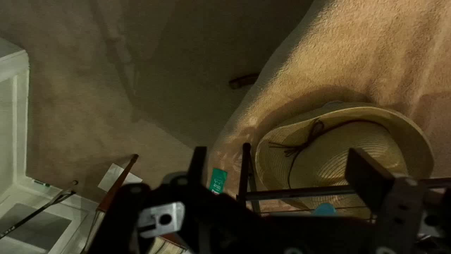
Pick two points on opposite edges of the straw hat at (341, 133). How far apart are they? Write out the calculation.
Physical span ≈ 13.4 cm
Edges: (339, 101), (346, 184)
Span in the image = √((346 − 339)² + (184 − 101)²) = 83 px
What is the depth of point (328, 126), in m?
0.467
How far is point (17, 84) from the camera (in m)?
1.402
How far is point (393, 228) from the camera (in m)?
0.080
